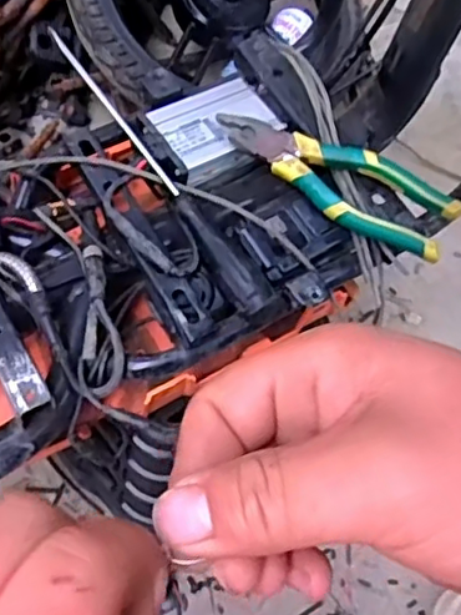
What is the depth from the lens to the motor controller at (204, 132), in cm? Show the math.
Edge pixels: (165, 154), (273, 111)
True span across the view ≈ 9.6 cm
Span in the image = sqrt((273 - 165)^2 + (154 - 111)^2) = 116 px
Focal length ≈ 720 px
Distance from the camera = focal length * true span / span in the image = 720 * 9.6 / 116 = 59.6 cm
